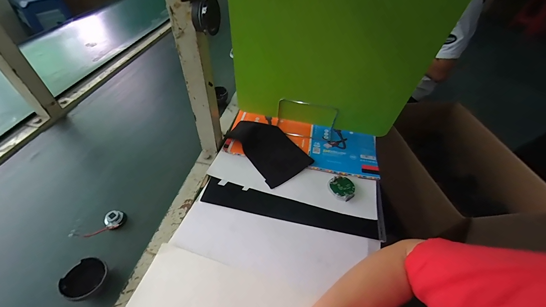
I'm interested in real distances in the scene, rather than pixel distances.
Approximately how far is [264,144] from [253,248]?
0.255 meters

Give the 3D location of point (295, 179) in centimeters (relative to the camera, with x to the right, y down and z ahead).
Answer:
(4.9, 5.8, 53.4)

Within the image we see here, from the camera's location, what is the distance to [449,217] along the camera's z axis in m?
0.739

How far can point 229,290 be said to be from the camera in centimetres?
39.9

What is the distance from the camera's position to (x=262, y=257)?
432 millimetres

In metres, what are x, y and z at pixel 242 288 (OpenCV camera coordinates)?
(-0.050, 0.223, 0.403)

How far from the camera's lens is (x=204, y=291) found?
0.395 meters

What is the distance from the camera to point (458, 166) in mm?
1100

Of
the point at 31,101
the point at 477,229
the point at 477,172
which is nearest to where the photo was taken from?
the point at 31,101

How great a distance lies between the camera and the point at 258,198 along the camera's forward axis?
1.657ft

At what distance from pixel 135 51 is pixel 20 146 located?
0.496m

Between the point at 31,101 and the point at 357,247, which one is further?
the point at 31,101

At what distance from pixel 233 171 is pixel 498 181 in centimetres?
112.5

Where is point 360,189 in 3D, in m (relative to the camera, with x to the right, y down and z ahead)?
(0.192, 0.078, 0.533)

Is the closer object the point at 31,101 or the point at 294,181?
the point at 294,181

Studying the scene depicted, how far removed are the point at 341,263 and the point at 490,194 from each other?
1.038m

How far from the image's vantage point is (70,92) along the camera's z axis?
71.8cm

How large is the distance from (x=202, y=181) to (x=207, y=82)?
20.9 cm

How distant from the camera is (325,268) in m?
0.417

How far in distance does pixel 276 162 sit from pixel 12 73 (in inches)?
24.88

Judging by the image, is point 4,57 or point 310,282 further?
point 4,57

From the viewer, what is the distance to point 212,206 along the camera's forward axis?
1.578 ft

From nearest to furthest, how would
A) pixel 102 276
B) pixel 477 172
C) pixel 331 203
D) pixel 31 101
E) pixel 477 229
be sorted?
pixel 102 276
pixel 331 203
pixel 31 101
pixel 477 229
pixel 477 172
